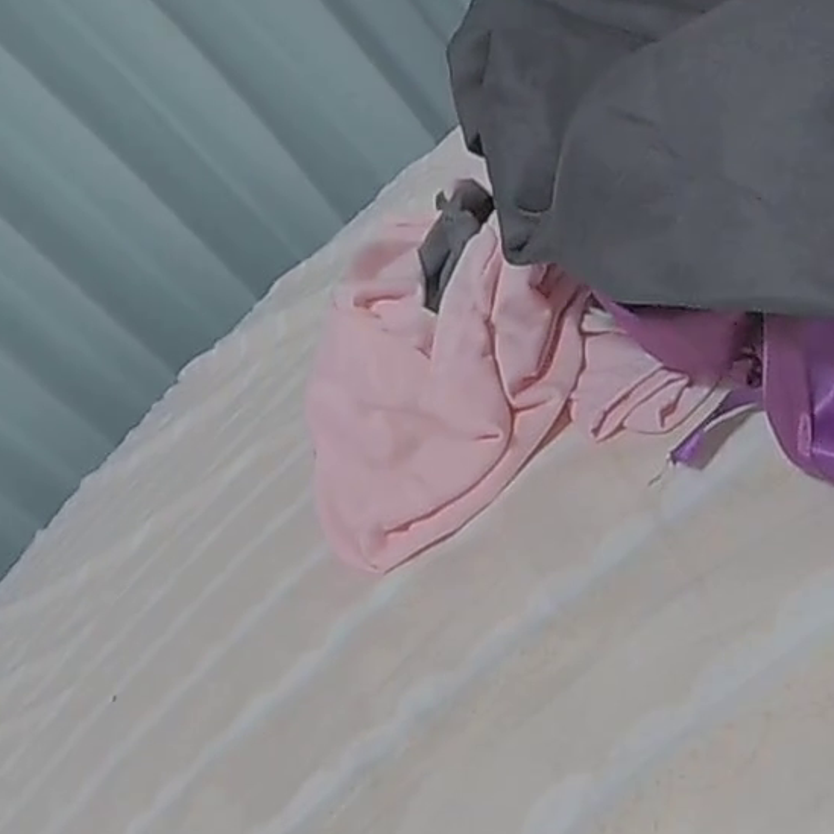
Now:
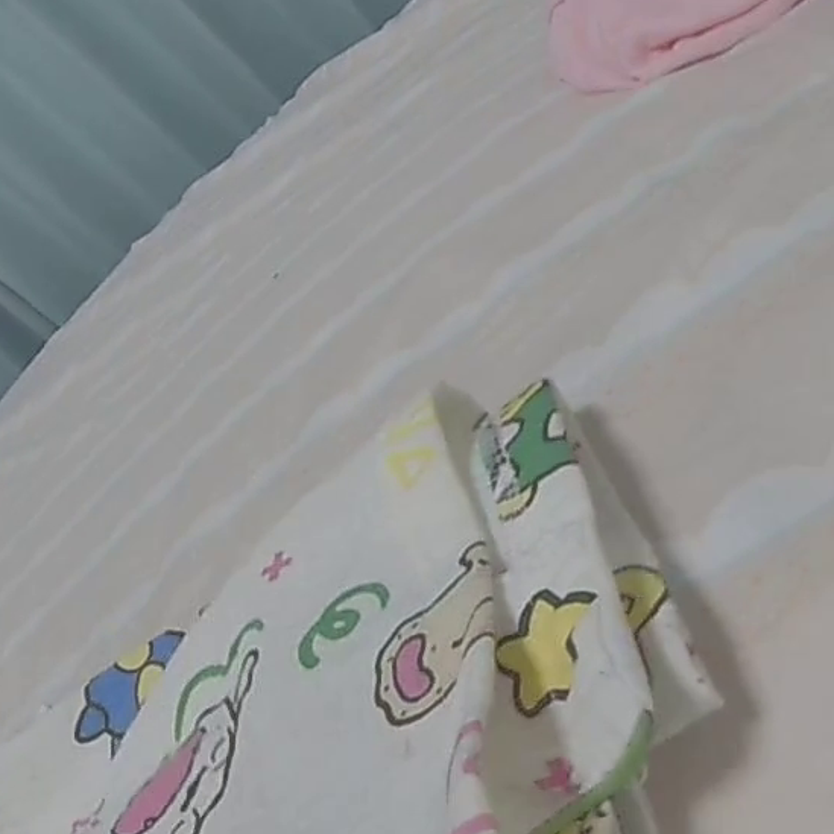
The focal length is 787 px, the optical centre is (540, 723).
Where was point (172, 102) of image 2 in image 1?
[70, 376]
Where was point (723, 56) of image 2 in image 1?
[449, 550]
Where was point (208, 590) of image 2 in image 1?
out of view
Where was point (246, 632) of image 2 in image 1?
out of view
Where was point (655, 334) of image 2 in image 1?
out of view
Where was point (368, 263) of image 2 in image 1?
[169, 743]
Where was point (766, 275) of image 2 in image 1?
out of view
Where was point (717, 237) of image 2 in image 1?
out of view
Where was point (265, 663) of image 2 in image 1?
out of view
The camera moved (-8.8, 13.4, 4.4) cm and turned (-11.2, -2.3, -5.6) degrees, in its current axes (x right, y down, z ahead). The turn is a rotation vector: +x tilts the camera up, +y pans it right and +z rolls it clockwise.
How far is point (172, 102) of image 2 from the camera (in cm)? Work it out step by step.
Match in image 1: (70, 376)
Lens distortion: too large to triangulate
Estimated depth ≈ 102.0 cm
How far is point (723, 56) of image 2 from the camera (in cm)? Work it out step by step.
Match in image 1: (449, 550)
Lens distortion: too large to triangulate
Estimated depth ≈ 25.2 cm
